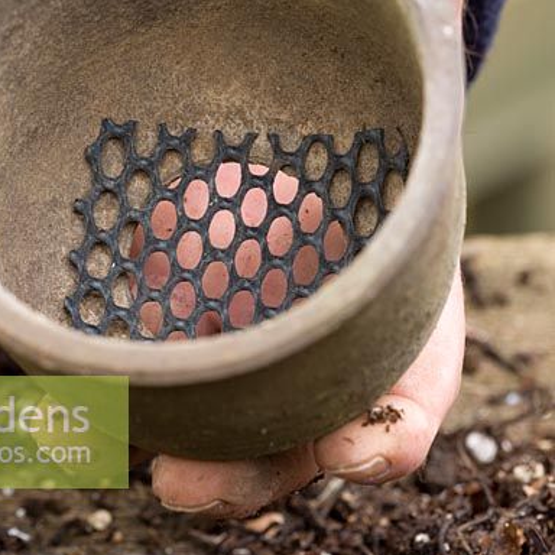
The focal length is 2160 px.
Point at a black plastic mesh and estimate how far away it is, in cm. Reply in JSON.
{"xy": [218, 246], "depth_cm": 52.2}
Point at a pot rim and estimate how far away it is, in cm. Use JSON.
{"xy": [204, 350], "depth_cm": 41.8}
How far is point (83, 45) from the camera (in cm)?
50.0
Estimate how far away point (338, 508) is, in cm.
57.1
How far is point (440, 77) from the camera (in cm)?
43.2
